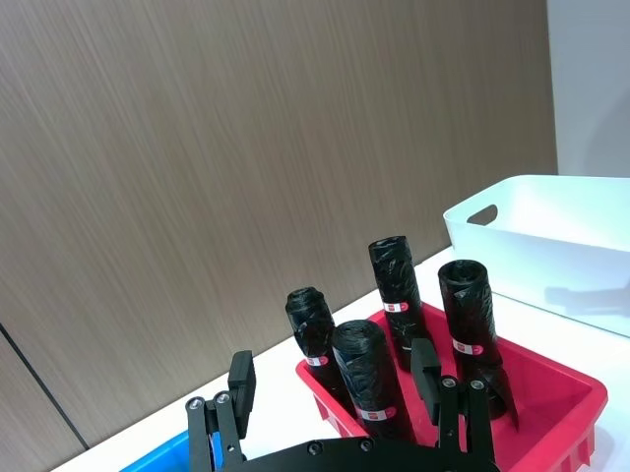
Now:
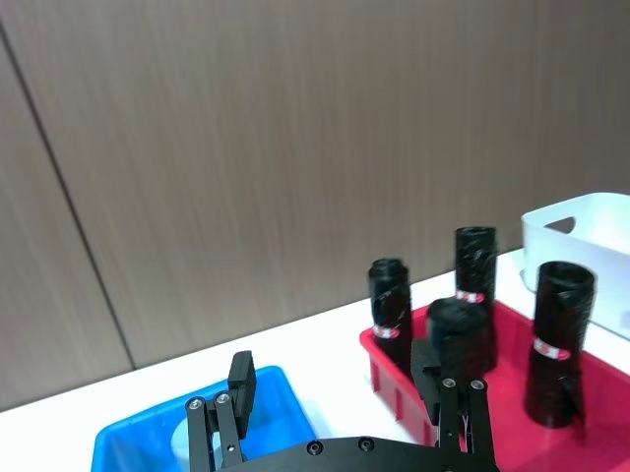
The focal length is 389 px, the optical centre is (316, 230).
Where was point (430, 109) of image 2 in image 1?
[336, 130]
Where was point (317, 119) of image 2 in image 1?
[224, 162]
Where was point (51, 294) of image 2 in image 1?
out of view
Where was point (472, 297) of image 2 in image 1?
[397, 307]
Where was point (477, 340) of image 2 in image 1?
[381, 358]
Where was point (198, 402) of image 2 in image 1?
on the gripper
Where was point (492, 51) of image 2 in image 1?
[383, 66]
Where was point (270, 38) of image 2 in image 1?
[158, 96]
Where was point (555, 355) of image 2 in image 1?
[470, 351]
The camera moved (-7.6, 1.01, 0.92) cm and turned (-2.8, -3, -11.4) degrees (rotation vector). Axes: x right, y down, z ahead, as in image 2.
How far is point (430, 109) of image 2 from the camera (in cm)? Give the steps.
In image 1: (336, 130)
Lens distortion: small
Without the rotation = (336, 130) rotated by (2.8, 3, 11.4) degrees = (378, 117)
Parallax in x = 378 - 430 = -52 px
Pixels from centre = 378 - 316 = 62 px
Depth = (focal length * move right - pixels from centre * move ahead) / parallax = (389 * (-7.6) - 62 * 0.92) / (-52) = (-2956.4 - 57.04) / (-52) = -3013.44 / (-52) = 58.0 cm
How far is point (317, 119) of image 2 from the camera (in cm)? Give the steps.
In image 1: (224, 162)
Lens distortion: small
Without the rotation = (224, 162) rotated by (2.8, 3, 11.4) degrees = (261, 128)
Parallax in x = 261 - 317 = -56 px
Pixels from centre = 261 - 316 = -55 px
Depth = (focal length * move right - pixels from centre * move ahead) / parallax = (389 * (-7.6) - (-55) * 0.92) / (-56) = (-2956.4 - (-50.6)) / (-56) = -2905.8 / (-56) = 51.9 cm
